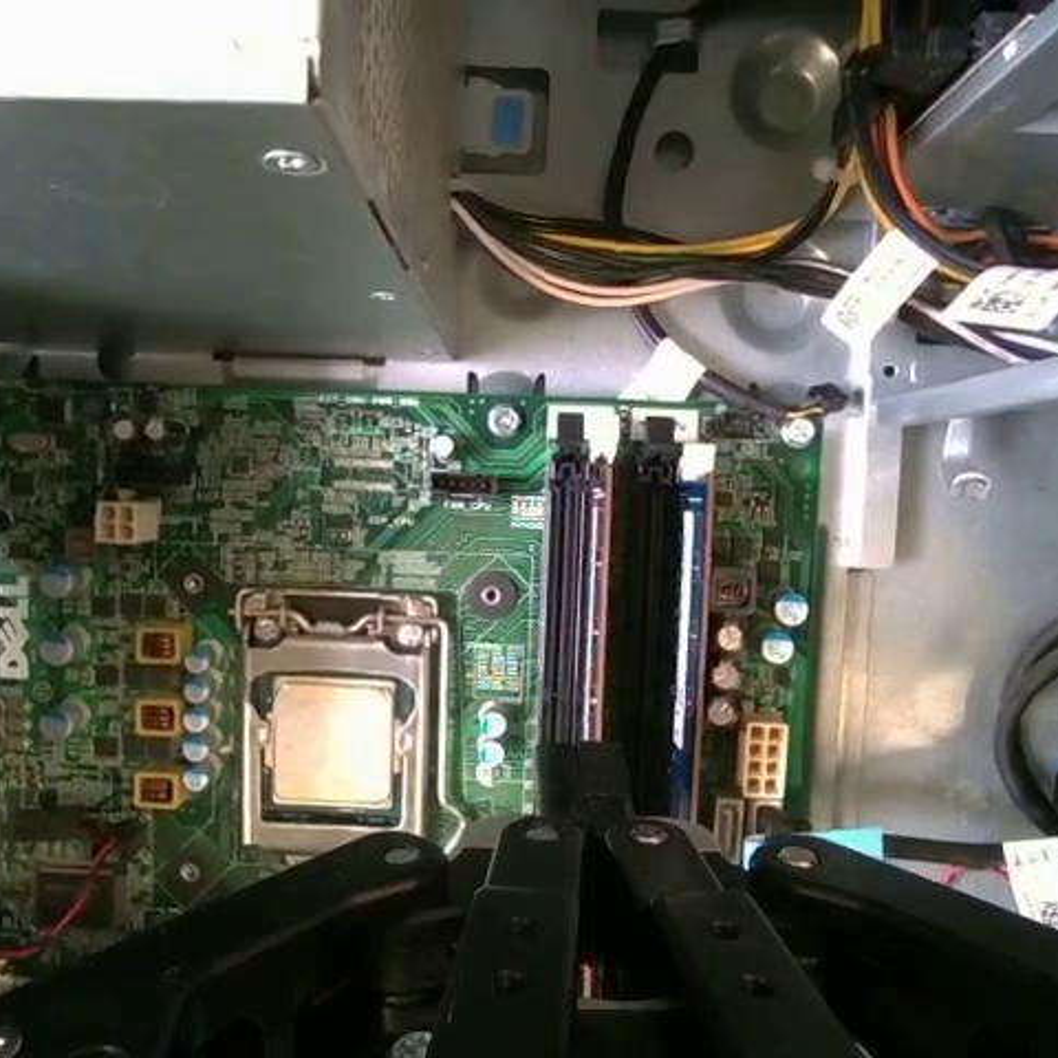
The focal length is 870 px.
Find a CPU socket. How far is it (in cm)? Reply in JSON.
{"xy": [344, 666], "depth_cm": 21.5}
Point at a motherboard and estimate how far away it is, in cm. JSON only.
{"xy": [236, 629], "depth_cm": 21.5}
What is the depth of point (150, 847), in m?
0.223
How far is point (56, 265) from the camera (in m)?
0.133
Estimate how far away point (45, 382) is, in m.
0.216
